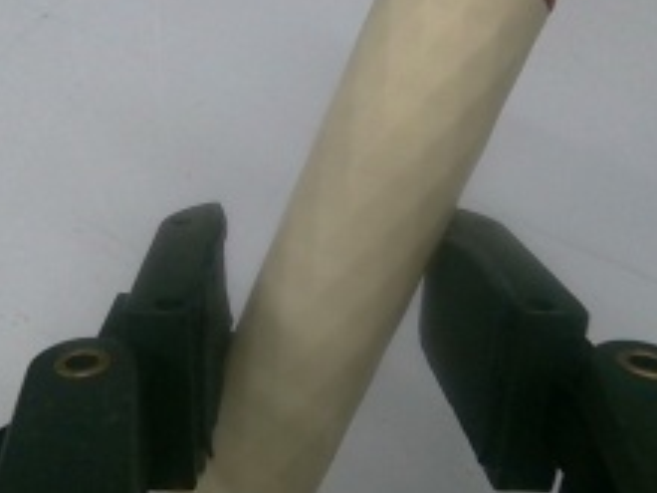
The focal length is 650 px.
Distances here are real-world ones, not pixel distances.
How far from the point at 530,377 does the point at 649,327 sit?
12.5 cm

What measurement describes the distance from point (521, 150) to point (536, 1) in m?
0.130

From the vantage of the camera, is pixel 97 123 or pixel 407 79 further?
pixel 97 123

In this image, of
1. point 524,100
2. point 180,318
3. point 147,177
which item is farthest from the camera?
point 524,100

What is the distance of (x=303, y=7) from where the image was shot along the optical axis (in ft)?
0.800

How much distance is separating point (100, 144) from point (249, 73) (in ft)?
0.189

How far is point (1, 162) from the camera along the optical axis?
8.01 inches

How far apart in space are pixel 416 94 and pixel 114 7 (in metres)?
0.194

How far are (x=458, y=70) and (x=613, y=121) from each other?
15.6 cm

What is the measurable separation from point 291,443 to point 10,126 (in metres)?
0.170

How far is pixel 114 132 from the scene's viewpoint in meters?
0.211

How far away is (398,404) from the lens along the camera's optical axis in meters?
0.170

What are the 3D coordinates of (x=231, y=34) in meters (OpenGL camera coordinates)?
(-0.036, 0.078, -0.236)

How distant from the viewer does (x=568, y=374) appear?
77 millimetres

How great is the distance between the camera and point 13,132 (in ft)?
0.688

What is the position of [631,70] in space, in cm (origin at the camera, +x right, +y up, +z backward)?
(10.4, 6.1, -23.3)

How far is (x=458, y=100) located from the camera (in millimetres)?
88

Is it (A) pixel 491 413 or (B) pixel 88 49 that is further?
(B) pixel 88 49

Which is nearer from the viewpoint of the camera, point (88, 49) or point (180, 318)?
point (180, 318)

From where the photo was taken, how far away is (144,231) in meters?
0.193

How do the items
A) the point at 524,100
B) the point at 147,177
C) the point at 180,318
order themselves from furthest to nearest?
the point at 524,100, the point at 147,177, the point at 180,318

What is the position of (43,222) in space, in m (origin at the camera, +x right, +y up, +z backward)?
(-0.088, 0.007, -0.193)

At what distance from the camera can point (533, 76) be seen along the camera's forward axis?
9.06 inches
